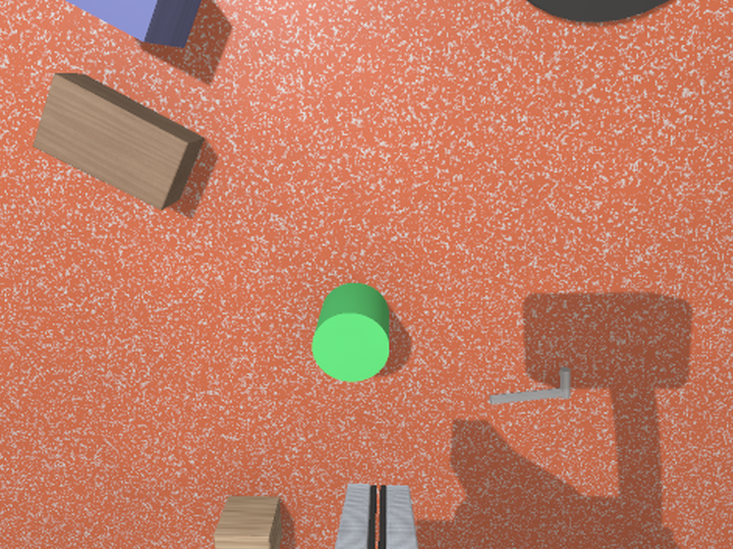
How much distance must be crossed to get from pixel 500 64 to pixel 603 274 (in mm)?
102

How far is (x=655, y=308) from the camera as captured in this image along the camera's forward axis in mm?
238

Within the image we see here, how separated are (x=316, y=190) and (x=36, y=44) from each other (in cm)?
12.1

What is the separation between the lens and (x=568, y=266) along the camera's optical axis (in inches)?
9.14

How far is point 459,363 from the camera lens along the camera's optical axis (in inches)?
9.88

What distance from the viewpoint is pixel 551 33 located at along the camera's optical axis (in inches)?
7.87

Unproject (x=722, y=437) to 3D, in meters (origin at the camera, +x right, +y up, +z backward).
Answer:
(0.180, -0.082, -0.261)

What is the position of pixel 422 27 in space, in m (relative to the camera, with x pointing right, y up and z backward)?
(0.022, 0.095, -0.201)

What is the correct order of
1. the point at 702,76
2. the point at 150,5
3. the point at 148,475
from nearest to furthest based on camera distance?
the point at 150,5 < the point at 702,76 < the point at 148,475

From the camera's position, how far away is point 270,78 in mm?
209

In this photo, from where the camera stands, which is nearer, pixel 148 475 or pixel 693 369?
pixel 693 369

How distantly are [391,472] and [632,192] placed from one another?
17.9 cm

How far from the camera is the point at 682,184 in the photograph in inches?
8.57

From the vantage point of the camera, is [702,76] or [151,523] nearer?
[702,76]

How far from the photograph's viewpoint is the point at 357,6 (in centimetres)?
19.9

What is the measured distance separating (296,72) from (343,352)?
4.45 inches

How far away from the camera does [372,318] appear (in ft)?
0.687
